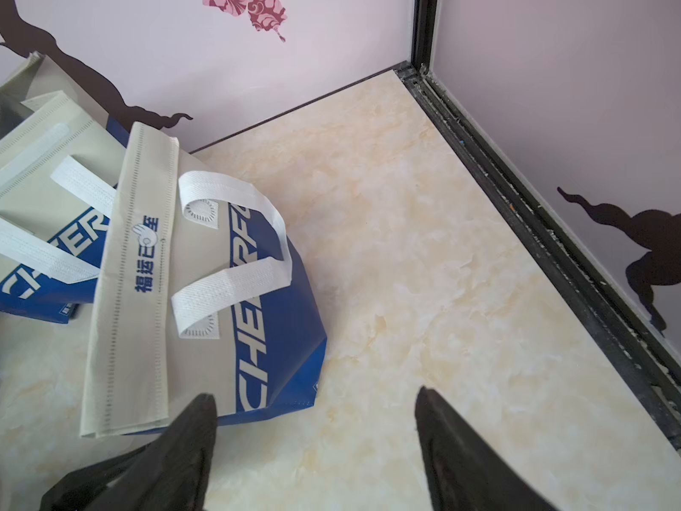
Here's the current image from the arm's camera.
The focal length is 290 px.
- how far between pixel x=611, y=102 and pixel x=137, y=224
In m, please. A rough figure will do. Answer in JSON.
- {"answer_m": 0.46}
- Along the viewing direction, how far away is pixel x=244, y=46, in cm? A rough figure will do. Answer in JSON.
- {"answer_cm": 50}
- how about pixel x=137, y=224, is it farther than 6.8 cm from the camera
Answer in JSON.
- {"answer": true}
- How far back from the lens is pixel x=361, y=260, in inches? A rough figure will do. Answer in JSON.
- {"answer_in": 16}
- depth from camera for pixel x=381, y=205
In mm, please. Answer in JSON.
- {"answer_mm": 452}
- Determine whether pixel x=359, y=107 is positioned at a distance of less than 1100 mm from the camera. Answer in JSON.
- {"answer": true}
